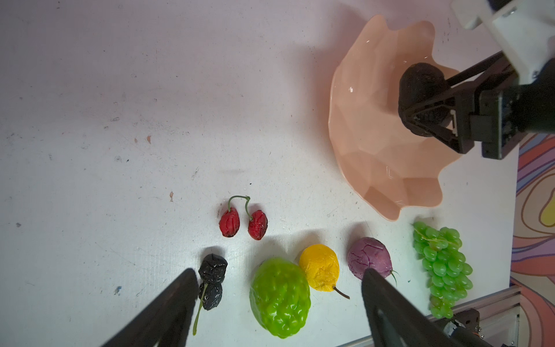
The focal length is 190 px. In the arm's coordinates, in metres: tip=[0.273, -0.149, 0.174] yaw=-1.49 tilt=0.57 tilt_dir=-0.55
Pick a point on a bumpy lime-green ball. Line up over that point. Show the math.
Bumpy lime-green ball: pixel (280, 291)
Spot straight below the gripper: (232, 215)
Gap right in the picture: about 0.046 m
Gap up in the picture: about -0.074 m
Picture right, in the arm's axes = (cos(yaw), sin(yaw)) = (cos(-1.49), sin(-1.49)) = (0.081, -0.997)
Picture up, in the arm's axes = (-sin(yaw), cos(yaw)) = (0.997, 0.081)
Move = gap right * picture right + gap up * picture up = 0.046 * (0.081, -0.997) + (-0.074) * (0.997, 0.081) = (-0.070, -0.052) m
New position = tip + move = (0.273, -0.149) + (-0.070, -0.052) = (0.203, -0.201) m
Length of the move = sqrt((-0.070)^2 + (-0.052)^2) = 0.087 m
Already lined up (within 0.02 m)? 0.087 >= 0.02, so no
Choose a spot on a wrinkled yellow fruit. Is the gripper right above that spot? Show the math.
Wrinkled yellow fruit: pixel (318, 263)
Spot straight below the gripper: (232, 215)
Gap right in the picture: about 0.106 m
Gap up in the picture: about -0.063 m
Picture right, in the arm's axes = (cos(yaw), sin(yaw)) = (cos(-1.49), sin(-1.49)) = (0.081, -0.997)
Picture up, in the arm's axes = (-sin(yaw), cos(yaw)) = (0.997, 0.081)
Move = gap right * picture right + gap up * picture up = 0.106 * (0.081, -0.997) + (-0.063) * (0.997, 0.081) = (-0.054, -0.111) m
New position = tip + move = (0.273, -0.149) + (-0.054, -0.111) = (0.219, -0.260) m
Length of the move = sqrt((-0.054)^2 + (-0.111)^2) = 0.123 m
Lined up (within 0.02 m)? 0.123 >= 0.02, so no
